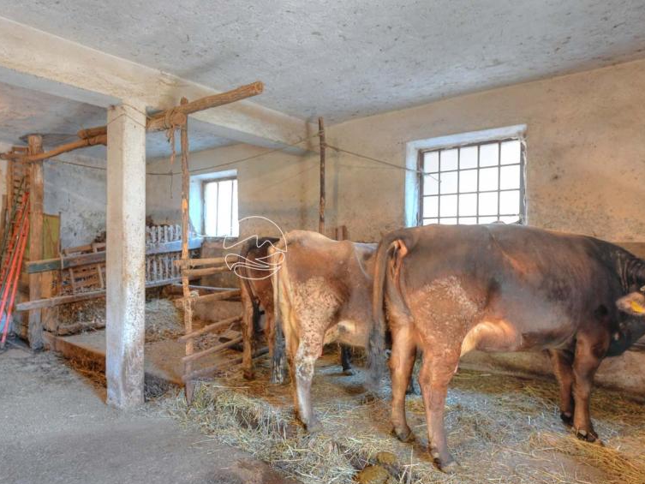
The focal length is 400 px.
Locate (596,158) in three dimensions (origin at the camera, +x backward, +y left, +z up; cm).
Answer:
(-414, -240, 75)

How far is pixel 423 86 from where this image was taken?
432 cm

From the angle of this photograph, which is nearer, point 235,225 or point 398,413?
point 398,413

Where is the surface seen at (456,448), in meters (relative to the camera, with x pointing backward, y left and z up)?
(-2.75, -0.82, -1.32)

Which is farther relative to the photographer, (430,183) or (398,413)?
(430,183)

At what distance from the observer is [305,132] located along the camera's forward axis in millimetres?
5443

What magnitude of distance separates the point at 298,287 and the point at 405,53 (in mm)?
2161

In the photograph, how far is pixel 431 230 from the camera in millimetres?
2757

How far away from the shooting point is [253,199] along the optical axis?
6099 millimetres

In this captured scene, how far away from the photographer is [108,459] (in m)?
2.54

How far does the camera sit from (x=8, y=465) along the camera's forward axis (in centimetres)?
234

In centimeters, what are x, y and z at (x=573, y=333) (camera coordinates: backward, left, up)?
(-298, -161, -61)

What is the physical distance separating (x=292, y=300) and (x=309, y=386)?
0.64m

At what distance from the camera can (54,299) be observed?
486cm

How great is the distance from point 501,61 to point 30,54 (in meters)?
3.84

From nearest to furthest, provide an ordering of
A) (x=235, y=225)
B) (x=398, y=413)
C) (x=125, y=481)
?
1. (x=125, y=481)
2. (x=398, y=413)
3. (x=235, y=225)

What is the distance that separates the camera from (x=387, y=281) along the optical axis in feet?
9.22

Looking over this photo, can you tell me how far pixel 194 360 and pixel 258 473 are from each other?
1202 mm

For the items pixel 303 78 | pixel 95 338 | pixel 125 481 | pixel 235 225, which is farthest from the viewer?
pixel 235 225

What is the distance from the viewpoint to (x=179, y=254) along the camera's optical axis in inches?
236

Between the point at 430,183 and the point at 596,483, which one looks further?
the point at 430,183

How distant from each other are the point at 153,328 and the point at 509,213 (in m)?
4.59

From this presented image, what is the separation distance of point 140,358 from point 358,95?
346 centimetres
